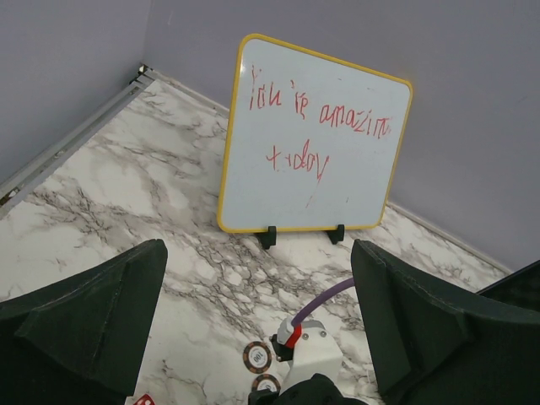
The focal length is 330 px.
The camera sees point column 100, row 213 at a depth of 451 mm.
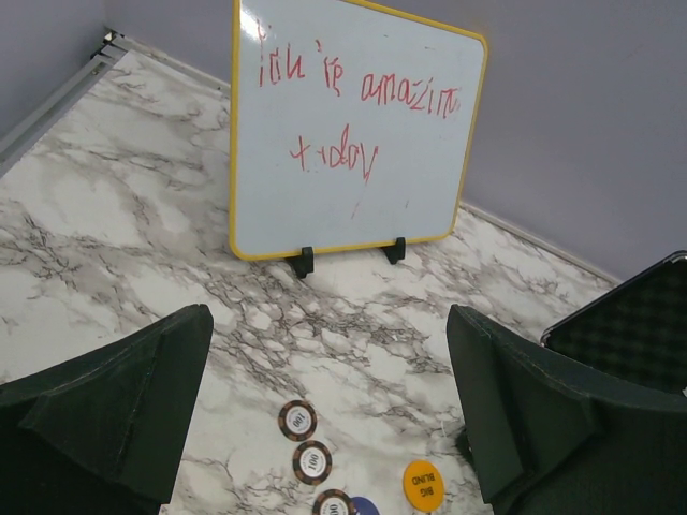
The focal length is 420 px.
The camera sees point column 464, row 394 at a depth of 129 mm.
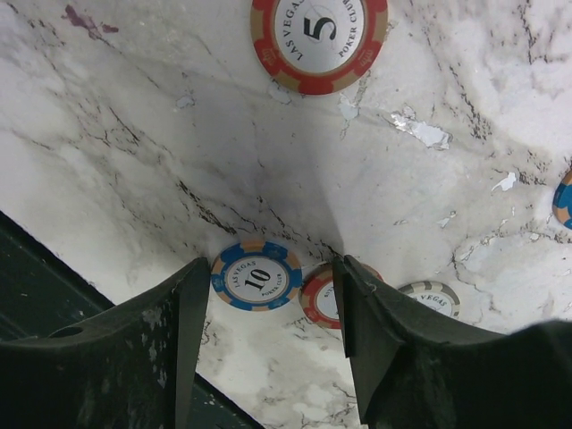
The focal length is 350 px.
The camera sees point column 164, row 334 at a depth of 91 mm.
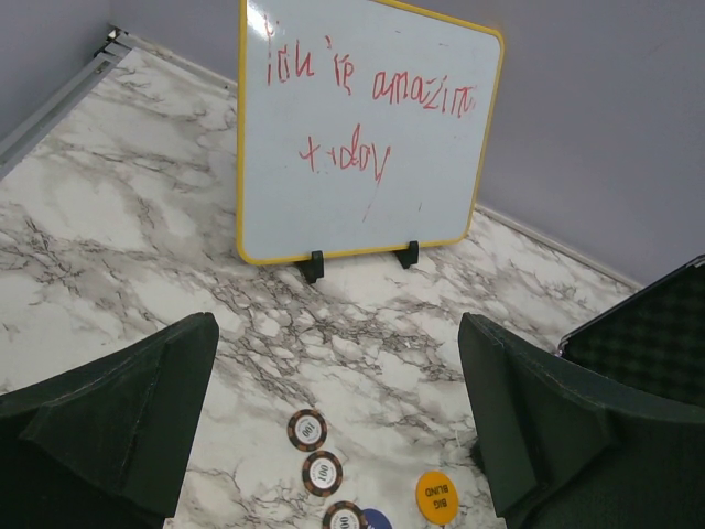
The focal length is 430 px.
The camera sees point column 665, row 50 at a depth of 540 mm.
